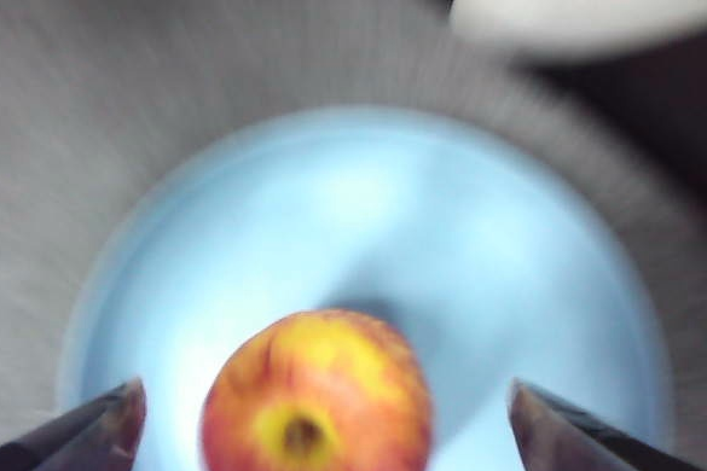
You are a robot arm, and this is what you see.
Taking x to grow rightward, would the offset dx = x_centre - x_object for the blue plate seen at <514, 278> be positive or negative?
Answer: negative
Pushing it away from the image centre, which direction does the blue plate seen at <514, 278> go: right or left?
Answer: right
